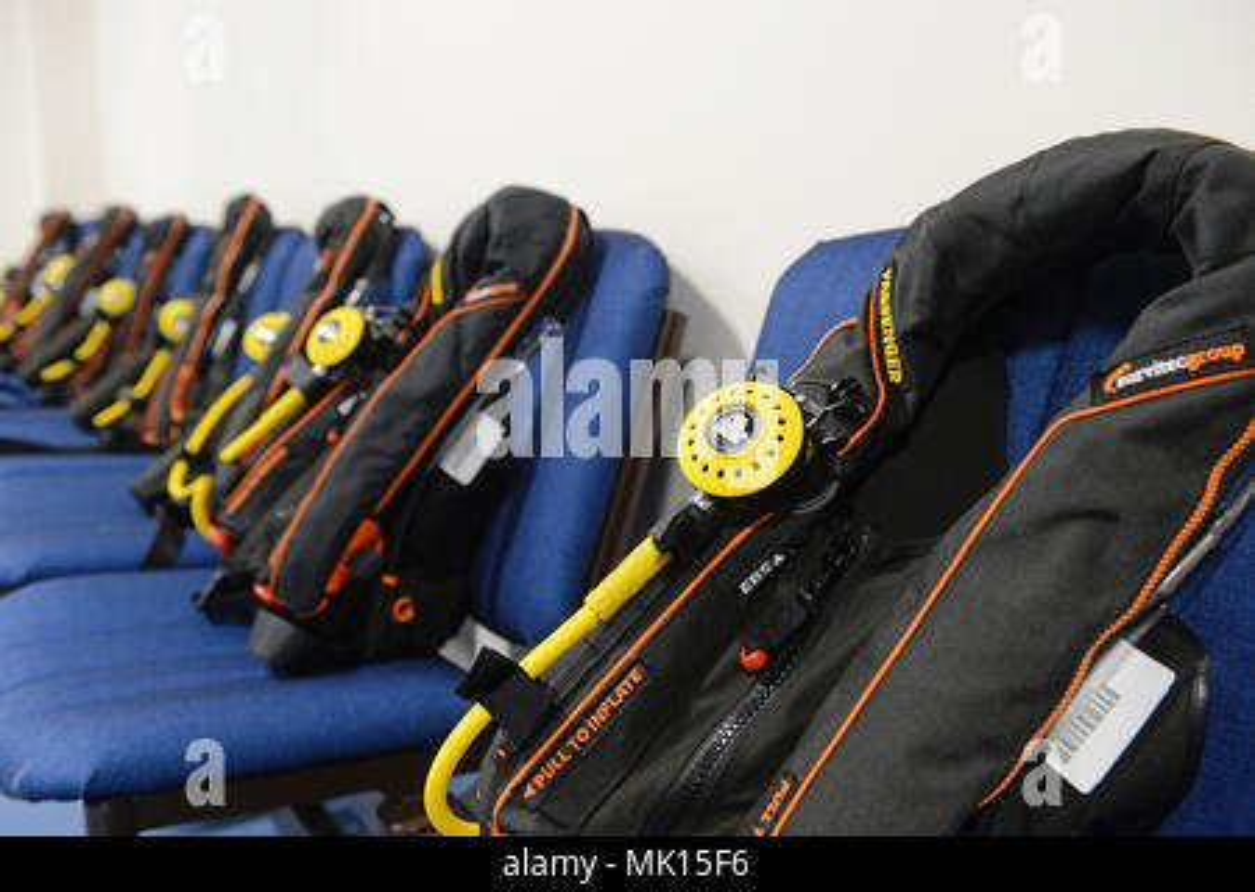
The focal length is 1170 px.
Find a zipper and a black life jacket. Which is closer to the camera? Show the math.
Zipper: at (746, 703), depth ≈ 67.1 cm
Black life jacket: at (380, 450), depth ≈ 96.5 cm
Comparison: 67.1 < 96.5
Closer: zipper
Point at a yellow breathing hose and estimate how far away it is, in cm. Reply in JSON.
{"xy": [534, 667], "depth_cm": 69.9}
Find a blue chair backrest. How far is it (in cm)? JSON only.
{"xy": [570, 483], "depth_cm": 96.2}
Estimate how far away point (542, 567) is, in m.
0.972
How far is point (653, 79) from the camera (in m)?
1.057
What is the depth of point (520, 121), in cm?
124.2
